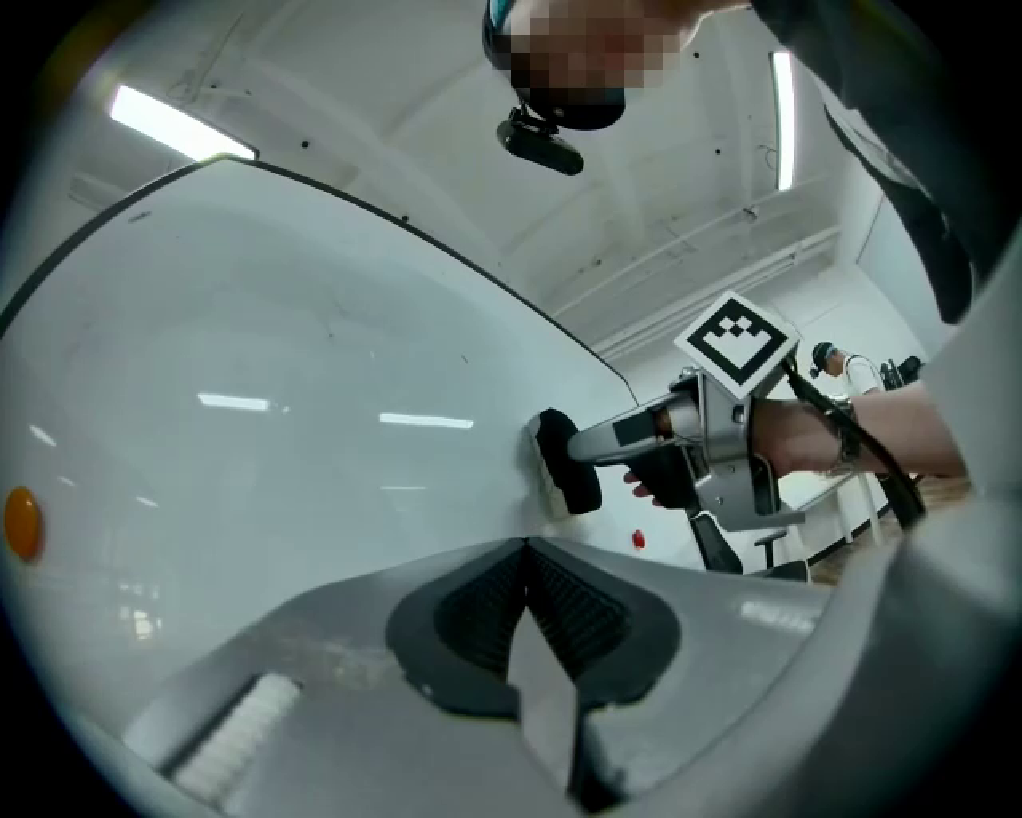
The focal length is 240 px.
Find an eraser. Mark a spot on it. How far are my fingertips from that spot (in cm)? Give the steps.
Where the fingertips would meet: pixel (531, 522), depth ≈ 11.0 cm
Eraser: pixel (559, 464), depth ≈ 21.6 cm
Forward = object depth - fingertip depth = 21.6 - 11.0 = 10.6 cm
Right of the fingertips ≈ 3.3 cm
Down from the fingertips ≈ -0.6 cm
Total distance = sqrt(forward^2 + right^2 + down^2) = sqrt(10.6^2 + 3.3^2 + (-0.6)^2) = 11.1 cm
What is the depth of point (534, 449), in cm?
25.5
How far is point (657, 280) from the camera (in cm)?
224.3
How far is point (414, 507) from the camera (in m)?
0.138
